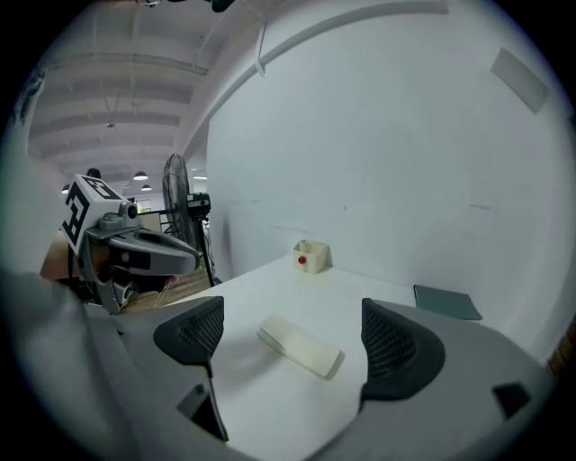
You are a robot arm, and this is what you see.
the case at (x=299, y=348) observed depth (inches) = 8.4
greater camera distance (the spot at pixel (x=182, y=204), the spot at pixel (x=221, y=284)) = spot at pixel (x=182, y=204)
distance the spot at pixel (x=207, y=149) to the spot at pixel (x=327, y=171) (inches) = 66.0
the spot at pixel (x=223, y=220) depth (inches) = 50.3
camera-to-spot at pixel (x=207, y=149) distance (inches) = 55.8
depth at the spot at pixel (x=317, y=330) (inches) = 10.8
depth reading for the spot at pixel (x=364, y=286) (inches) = 17.0
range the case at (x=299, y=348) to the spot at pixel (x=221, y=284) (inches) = 14.0
